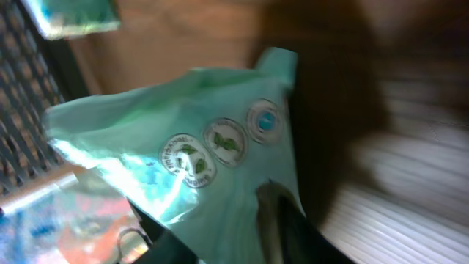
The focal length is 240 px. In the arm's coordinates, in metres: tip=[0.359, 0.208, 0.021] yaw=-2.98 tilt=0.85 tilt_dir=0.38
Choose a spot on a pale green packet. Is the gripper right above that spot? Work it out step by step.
Pale green packet: at (185, 139)
Going straight down, the gripper lands at: (286, 176)
Error right in the image ≈ -0.001 m
Error up in the image ≈ 0.046 m
Image right, in the arm's axes = (cos(yaw), sin(yaw)) = (cos(-2.98), sin(-2.98)) = (-0.987, -0.161)
Image up, in the arm's axes = (-sin(yaw), cos(yaw)) = (0.161, -0.987)
Move = error right × image right + error up × image up = -0.001 × (-0.987, -0.161) + 0.046 × (0.161, -0.987) = (0.008, -0.045) m
New position = tip + move = (0.359, 0.208) + (0.008, -0.045) = (0.367, 0.163) m
Distance to move = √(0.008² + (-0.045)²) = 0.046 m
Lined up (within 0.02 m)? 0.046 ≥ 0.02, so no
